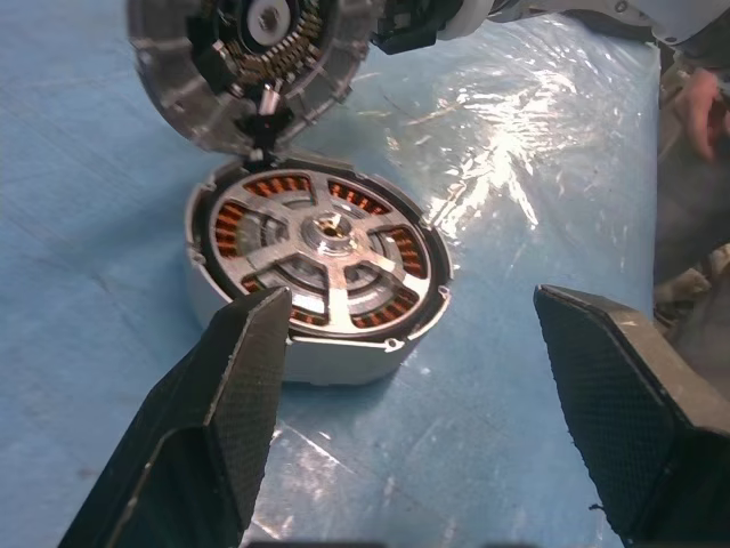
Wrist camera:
Quick one: depth of pixel (587, 190)? about 12.9 inches
distance from pixel (97, 194) to the spoked rotor at (327, 243)? about 3.8 inches
Guess how far the spoked rotor at (327, 243) is from the lens. about 5.9 inches
Checking: how far is pixel (587, 190) from pixel (169, 89)? about 11.5 inches
I need to know which of pixel (264, 195) and pixel (31, 436) is farther from the camera. pixel (264, 195)
Pixel (250, 40) — depth? about 5.6 inches
Give me the depth of pixel (169, 89). about 5.3 inches
distance camera pixel (598, 418) about 2.9 inches
